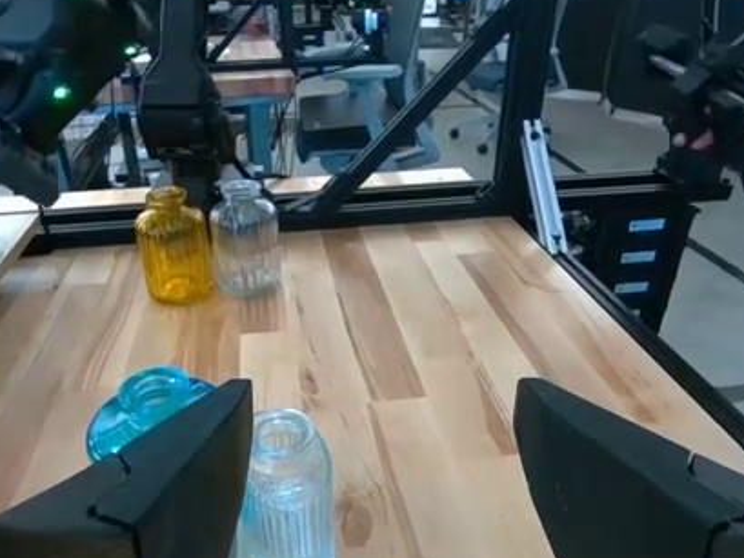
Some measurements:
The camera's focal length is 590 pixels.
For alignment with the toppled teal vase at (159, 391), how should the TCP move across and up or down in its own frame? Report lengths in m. left by 0.098 m; down by 0.081 m
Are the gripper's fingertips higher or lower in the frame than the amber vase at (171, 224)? lower
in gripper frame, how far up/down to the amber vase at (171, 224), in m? down by 0.054 m
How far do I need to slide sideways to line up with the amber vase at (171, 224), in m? left by 0.157 m
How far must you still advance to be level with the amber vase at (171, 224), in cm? approx. 40.9 cm
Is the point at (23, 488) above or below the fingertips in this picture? below
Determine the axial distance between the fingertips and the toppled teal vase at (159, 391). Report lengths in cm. approx. 15.7 cm
